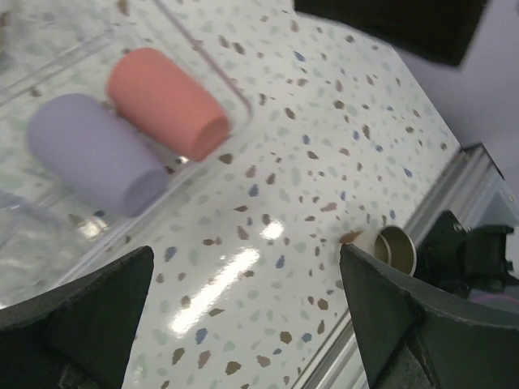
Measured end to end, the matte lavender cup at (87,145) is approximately 118 millimetres.
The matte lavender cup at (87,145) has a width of 71 millimetres.
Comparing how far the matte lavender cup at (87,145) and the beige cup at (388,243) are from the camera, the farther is the beige cup.
